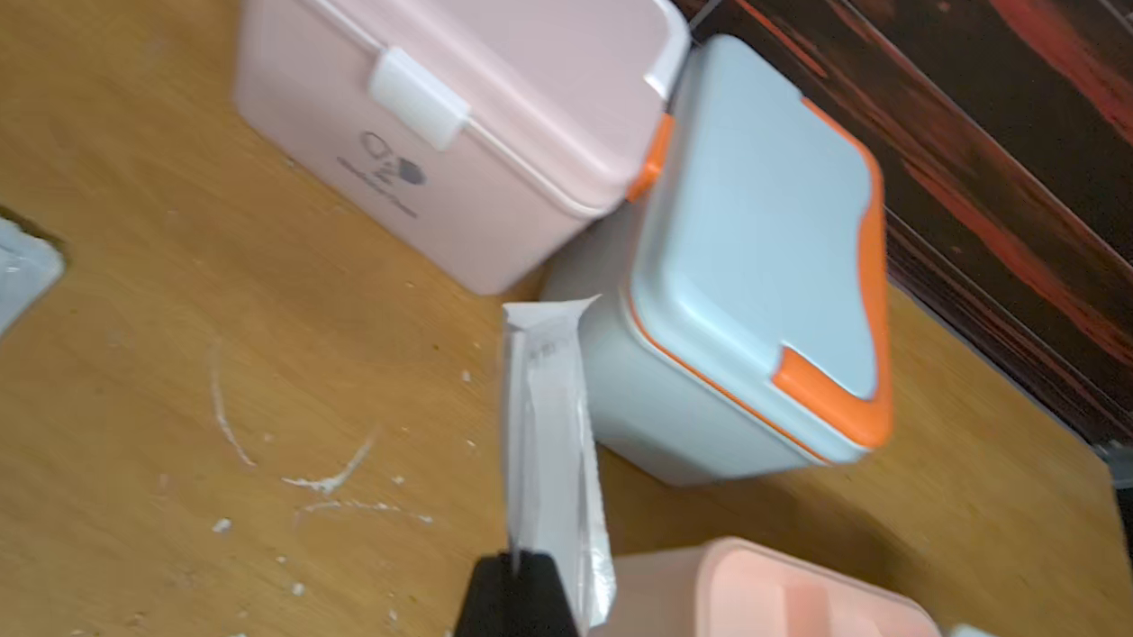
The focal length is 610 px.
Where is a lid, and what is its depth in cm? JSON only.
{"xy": [760, 275], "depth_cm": 30.0}
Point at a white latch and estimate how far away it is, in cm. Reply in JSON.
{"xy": [405, 87], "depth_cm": 28.1}
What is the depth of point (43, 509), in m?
0.259
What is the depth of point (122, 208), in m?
0.323
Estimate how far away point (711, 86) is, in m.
0.346
